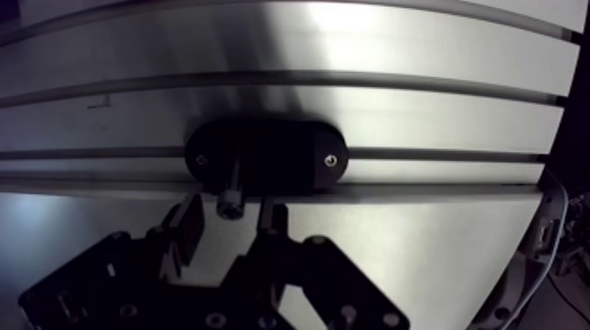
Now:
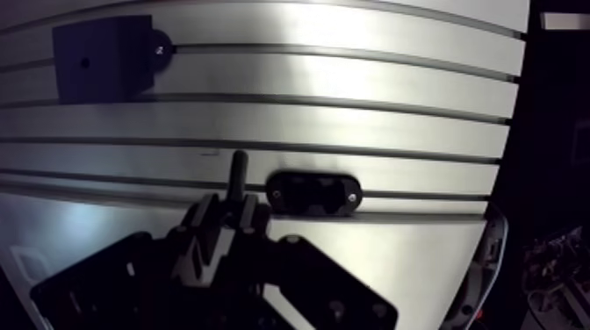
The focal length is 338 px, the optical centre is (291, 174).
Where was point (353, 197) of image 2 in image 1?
[332, 159]
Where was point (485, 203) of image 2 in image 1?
[541, 166]
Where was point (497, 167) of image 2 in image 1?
[561, 110]
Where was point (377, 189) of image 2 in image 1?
[373, 145]
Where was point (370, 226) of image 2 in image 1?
[364, 207]
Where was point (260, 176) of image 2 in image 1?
[175, 133]
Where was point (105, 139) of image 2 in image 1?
out of view
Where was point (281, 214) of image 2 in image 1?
[215, 192]
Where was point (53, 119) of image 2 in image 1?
out of view
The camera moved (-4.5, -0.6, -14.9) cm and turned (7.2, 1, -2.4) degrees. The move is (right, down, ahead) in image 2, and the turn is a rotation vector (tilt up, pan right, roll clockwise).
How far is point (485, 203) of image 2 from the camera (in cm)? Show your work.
Match in image 1: (541, 166)
Lens distortion: too large to triangulate
Depth by eye ≈ 37.0 cm
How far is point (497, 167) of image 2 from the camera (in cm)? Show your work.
Match in image 1: (561, 110)
Lens distortion: too large to triangulate
Depth by eye ≈ 34.8 cm
